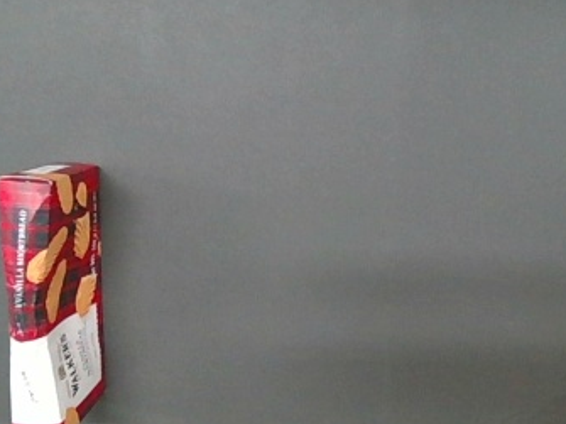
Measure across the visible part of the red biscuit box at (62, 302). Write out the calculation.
Actual span ≈ 7.2 cm
Edges: (8, 304), (99, 302)
Apparent span = √((99 − 8)² + (304 − 302)²) = 91 px
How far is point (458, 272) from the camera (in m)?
0.560
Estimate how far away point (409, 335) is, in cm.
57.3
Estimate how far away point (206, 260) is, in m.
0.554
